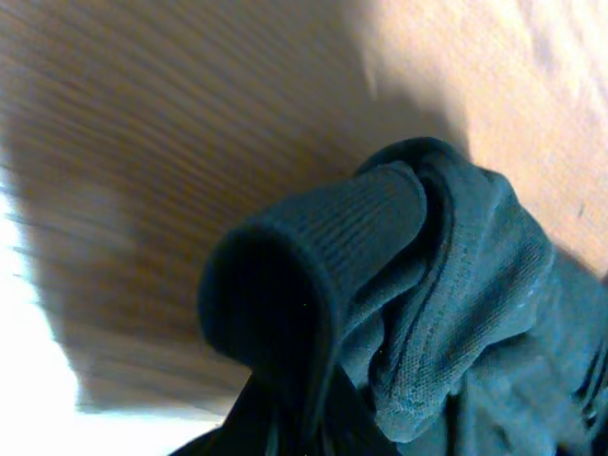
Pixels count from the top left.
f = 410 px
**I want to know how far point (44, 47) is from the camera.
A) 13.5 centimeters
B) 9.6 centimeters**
B

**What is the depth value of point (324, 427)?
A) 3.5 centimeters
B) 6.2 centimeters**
B

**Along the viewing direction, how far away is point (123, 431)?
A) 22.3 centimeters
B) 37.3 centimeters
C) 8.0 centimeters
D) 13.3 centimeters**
D

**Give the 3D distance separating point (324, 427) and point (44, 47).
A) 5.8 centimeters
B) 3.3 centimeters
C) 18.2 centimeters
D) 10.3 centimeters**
D

